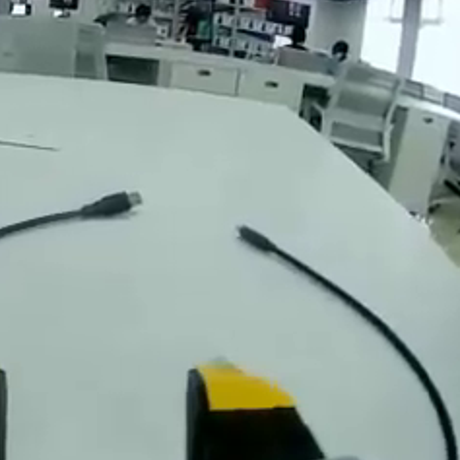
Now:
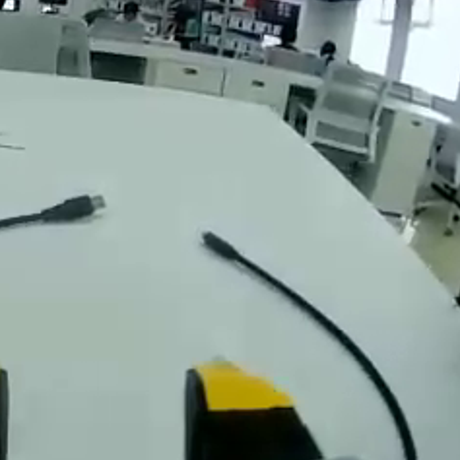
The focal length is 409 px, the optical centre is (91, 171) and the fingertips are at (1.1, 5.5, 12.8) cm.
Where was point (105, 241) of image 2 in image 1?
[141, 237]
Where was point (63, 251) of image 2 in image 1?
[99, 247]
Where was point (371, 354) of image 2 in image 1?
[403, 337]
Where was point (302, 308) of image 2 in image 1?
[338, 296]
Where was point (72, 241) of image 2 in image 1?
[109, 237]
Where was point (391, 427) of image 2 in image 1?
[426, 403]
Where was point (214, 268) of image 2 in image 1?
[249, 261]
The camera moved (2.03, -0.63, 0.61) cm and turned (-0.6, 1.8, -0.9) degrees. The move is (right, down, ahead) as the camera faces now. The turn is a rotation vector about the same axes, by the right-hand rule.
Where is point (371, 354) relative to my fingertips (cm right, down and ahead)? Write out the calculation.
In image 1: (403, 337)
Lens distortion: too large to triangulate
Estimated depth ≈ 19.5 cm
Right of the camera ≈ 17.8 cm
Down from the camera ≈ 11.6 cm
From the fingertips = (right, down, depth) - fingertips = (17.8, 11.6, 19.5) - (1.1, 5.5, 12.8) = (16.7, 6.1, 6.7) cm
Would closing now pinch that exact spot? no
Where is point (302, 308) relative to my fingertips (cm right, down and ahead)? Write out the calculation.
In image 1: (338, 296)
Lens distortion: too large to triangulate
Estimated depth ≈ 24.2 cm
Right of the camera ≈ 14.4 cm
Down from the camera ≈ 9.4 cm
From the fingertips = (right, down, depth) - fingertips = (14.4, 9.4, 24.2) - (1.1, 5.5, 12.8) = (13.3, 3.9, 11.4) cm
Would closing now pinch that exact spot? no
